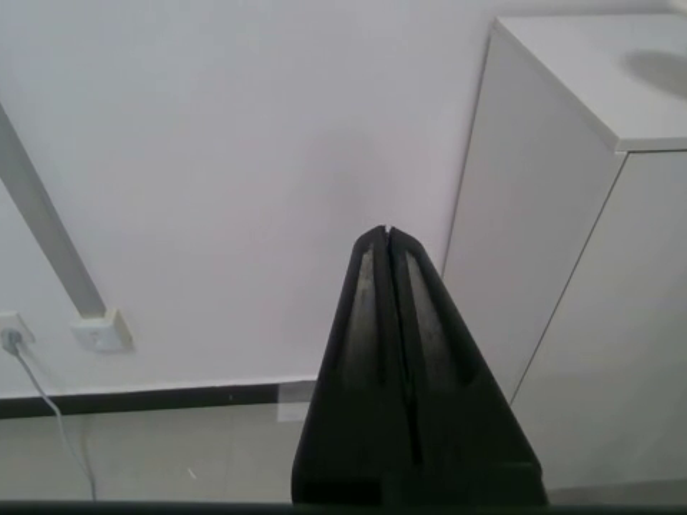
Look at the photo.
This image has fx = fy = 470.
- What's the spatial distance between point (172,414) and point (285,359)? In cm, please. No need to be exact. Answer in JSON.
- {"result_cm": 28}
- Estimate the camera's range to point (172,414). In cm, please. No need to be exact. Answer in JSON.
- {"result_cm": 95}
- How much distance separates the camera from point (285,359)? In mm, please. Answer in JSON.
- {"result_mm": 882}
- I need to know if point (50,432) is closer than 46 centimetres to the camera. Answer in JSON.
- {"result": false}
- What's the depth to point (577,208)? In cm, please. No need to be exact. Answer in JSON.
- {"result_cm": 35}
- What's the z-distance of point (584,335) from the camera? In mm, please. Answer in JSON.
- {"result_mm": 415}
